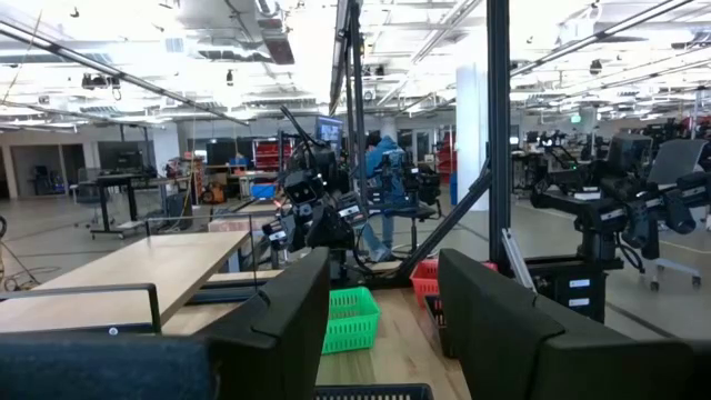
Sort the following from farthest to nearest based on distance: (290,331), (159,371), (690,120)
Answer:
1. (690,120)
2. (290,331)
3. (159,371)

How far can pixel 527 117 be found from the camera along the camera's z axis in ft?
13.772

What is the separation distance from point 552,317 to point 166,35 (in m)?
4.379

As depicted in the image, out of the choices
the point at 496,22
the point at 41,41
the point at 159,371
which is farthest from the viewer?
the point at 41,41

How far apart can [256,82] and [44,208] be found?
9.547 feet

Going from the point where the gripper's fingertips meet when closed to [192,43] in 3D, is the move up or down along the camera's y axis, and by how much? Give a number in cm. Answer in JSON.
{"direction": "up", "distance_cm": 166.8}

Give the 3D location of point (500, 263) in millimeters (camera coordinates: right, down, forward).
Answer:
(305, 130, 769)

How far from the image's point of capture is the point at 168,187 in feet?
13.452

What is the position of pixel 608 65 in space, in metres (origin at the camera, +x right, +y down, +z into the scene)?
(2.825, -1.560, 4.016)

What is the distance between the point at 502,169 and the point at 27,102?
17.282 ft

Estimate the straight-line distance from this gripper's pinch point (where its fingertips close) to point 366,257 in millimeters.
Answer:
684

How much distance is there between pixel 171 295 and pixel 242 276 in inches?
17.54

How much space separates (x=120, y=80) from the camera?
4.084 meters

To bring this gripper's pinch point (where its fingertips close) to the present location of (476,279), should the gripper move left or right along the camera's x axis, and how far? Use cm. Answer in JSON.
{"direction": "right", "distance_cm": 1.7}

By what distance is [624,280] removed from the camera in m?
2.494

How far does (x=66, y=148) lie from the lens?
4.222 m

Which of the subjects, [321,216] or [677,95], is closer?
[321,216]

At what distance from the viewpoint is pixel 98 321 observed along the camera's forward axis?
31.8 centimetres

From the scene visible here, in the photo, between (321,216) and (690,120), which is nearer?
(321,216)

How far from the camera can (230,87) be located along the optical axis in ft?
13.809

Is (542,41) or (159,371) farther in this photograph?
(542,41)

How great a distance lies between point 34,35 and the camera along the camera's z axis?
11.148ft

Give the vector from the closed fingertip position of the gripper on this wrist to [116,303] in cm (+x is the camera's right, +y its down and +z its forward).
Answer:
(-25.0, 8.1, 24.3)

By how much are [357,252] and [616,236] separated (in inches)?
23.33

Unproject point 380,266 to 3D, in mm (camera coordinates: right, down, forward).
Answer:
(50, 140, 802)

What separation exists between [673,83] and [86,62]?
6359 mm

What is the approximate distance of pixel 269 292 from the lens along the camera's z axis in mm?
75
